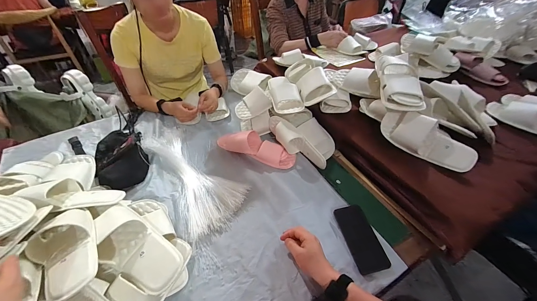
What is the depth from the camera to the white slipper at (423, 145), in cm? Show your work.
Edges: (381, 119), (478, 158)
Physical span parallel to the image plane ≈ 28.4 cm
Span in the image = √((478 - 381)² + (158 - 119)²) = 105 px
Focal length ≈ 240 px
Distance = focal length · physical span / span in the image = 240 · 28.4 / 105 = 64.9 cm
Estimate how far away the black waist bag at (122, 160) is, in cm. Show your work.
Edges: (121, 130), (121, 190)
Physical span parallel to the image plane ≈ 18.9 cm
Span in the image = 190 - 130 = 60 px
Distance = focal length · physical span / span in the image = 240 · 18.9 / 60 = 75.6 cm
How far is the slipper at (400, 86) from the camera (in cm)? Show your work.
Edges: (396, 57), (396, 110)
Physical span parallel to the image plane ≈ 16.3 cm
Span in the image = 110 - 57 = 53 px
Distance = focal length · physical span / span in the image = 240 · 16.3 / 53 = 73.8 cm
